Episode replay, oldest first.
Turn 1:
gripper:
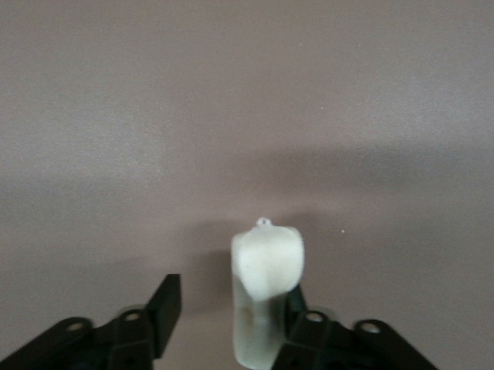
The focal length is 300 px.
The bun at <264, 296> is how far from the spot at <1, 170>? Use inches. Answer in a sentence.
The spot at <1, 170> and the bun at <264, 296> sit about 7.4 inches from each other.
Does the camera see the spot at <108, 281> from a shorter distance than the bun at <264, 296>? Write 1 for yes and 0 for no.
0
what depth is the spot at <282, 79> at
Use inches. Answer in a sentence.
The z-distance from the camera to the spot at <282, 79> is 7.5 inches.
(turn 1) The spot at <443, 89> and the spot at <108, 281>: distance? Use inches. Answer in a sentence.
The actual distance between the spot at <443, 89> and the spot at <108, 281> is close to 10.1 inches.
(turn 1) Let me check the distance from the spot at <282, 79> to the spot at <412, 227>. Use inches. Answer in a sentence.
The distance from the spot at <282, 79> to the spot at <412, 227> is 5.2 inches.
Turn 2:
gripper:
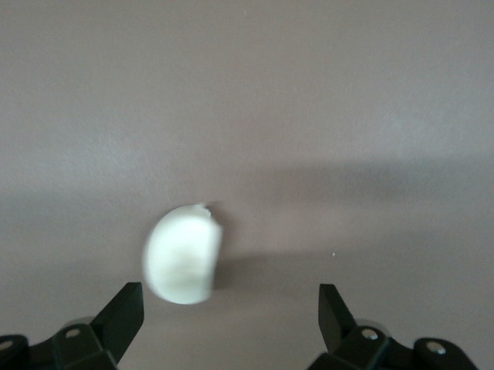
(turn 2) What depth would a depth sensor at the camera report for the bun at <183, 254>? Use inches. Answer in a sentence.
The distance from the camera to the bun at <183, 254> is 8.2 inches.
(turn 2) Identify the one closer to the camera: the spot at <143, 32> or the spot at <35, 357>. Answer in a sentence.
Of the spot at <35, 357> and the spot at <143, 32>, the one nearer the lens is the spot at <35, 357>.
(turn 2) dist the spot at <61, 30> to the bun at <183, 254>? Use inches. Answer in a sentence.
Going straight from the spot at <61, 30> to the bun at <183, 254> covers 7.1 inches.
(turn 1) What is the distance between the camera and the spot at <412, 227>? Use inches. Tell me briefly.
The spot at <412, 227> sits 8.0 inches from the camera.
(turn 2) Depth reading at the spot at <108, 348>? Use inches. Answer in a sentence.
Seen from the camera, the spot at <108, 348> lies at a depth of 4.6 inches.
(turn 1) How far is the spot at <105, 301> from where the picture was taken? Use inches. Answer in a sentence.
Seen from the camera, the spot at <105, 301> lies at a depth of 8.0 inches.
